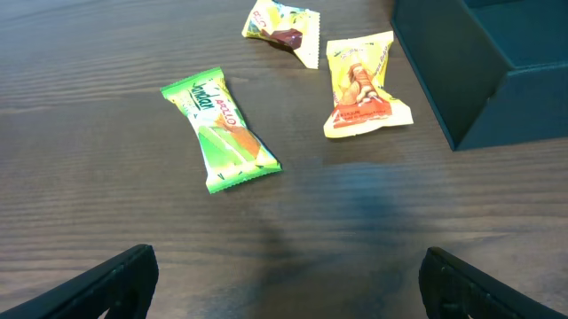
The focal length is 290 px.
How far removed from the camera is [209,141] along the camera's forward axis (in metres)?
0.220

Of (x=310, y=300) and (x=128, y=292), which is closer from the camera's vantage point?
(x=128, y=292)

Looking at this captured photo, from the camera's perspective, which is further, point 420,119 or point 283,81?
point 283,81

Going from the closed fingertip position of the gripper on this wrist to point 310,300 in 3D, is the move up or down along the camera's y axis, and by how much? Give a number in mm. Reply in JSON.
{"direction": "down", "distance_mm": 54}

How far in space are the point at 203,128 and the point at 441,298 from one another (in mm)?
191

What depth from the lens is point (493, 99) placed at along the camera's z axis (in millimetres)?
174

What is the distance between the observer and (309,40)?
286mm

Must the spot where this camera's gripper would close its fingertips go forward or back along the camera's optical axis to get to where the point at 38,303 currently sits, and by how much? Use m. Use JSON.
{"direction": "back", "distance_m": 0.037}

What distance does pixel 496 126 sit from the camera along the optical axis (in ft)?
0.633

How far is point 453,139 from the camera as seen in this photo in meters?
0.225

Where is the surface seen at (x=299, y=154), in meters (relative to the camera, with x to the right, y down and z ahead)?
(0.011, -0.005, 0.238)

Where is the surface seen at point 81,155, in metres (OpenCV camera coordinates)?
(-0.191, -0.004, 0.266)

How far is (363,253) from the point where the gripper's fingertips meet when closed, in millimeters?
111

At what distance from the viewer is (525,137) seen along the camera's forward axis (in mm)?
209

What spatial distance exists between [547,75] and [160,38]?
378 millimetres

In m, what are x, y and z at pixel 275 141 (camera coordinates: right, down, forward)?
(-0.009, -0.016, 0.249)

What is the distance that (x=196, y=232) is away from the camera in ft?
0.693

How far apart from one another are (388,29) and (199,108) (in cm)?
22.4

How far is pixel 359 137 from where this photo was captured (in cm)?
24.0

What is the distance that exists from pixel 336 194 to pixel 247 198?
2.68 inches

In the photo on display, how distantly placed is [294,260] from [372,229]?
0.187ft

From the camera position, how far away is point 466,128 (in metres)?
0.205

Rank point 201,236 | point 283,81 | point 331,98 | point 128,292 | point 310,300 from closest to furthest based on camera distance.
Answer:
point 128,292, point 310,300, point 201,236, point 331,98, point 283,81

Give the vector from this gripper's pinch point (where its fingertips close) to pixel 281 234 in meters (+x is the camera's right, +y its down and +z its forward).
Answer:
(-0.002, 0.019, 0.108)

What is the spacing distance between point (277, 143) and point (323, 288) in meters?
0.120

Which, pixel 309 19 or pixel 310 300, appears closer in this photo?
pixel 310 300

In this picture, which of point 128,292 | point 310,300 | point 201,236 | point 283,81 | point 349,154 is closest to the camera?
point 128,292
